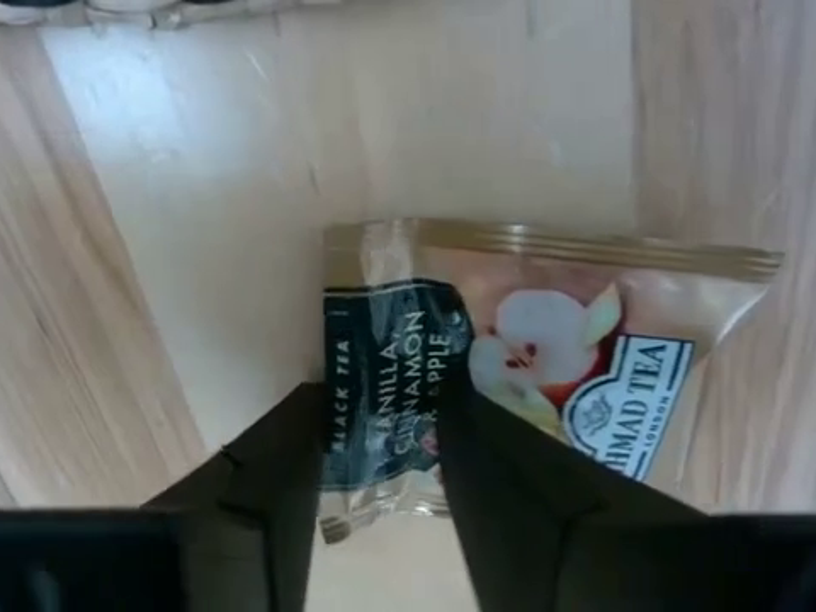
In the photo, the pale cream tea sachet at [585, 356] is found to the right of the gripper.
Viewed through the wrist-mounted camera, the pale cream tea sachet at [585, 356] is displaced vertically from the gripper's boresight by two centimetres up.
